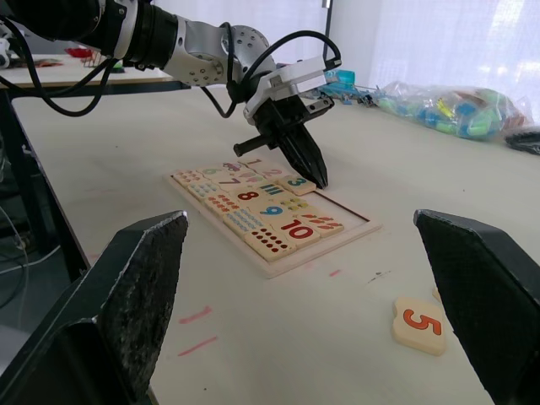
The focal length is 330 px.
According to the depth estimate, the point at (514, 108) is 22.3 inches from the camera.
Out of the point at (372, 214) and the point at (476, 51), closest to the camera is the point at (372, 214).
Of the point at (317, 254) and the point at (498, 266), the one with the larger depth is the point at (317, 254).
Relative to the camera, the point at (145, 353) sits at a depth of 2.7 inches.
